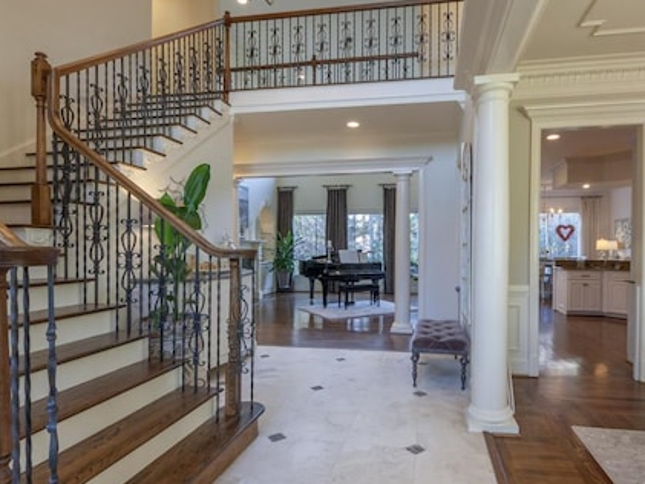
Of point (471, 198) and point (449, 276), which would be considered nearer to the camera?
point (471, 198)

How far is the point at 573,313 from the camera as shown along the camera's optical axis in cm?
679

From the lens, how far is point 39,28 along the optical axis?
4.47m

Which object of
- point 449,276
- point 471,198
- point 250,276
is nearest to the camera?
point 471,198

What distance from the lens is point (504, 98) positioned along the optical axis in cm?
276

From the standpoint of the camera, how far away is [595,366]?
4092 millimetres

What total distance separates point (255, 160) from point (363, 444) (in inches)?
186

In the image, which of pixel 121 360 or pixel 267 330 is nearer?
pixel 121 360

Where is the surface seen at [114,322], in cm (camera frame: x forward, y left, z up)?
(305, 140, -54)

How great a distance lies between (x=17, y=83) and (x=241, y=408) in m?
3.80

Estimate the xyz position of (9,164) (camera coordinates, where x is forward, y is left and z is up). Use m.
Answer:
(4.28, 2.95, 0.75)

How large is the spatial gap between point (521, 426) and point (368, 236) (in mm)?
8402

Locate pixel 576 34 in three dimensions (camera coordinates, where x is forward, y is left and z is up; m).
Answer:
(3.08, -2.00, 1.62)

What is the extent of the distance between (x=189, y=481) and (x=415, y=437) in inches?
55.8

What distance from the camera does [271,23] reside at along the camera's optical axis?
874 centimetres

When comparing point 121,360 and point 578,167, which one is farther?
point 578,167

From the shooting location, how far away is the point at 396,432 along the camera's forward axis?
2876 mm

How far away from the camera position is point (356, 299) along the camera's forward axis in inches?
369

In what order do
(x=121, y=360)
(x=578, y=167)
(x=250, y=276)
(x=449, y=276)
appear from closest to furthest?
(x=121, y=360)
(x=250, y=276)
(x=449, y=276)
(x=578, y=167)

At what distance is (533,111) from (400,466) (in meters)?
3.21

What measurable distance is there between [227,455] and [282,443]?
407 mm

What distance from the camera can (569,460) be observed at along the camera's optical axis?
2432 millimetres

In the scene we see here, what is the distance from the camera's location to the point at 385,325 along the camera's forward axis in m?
6.52
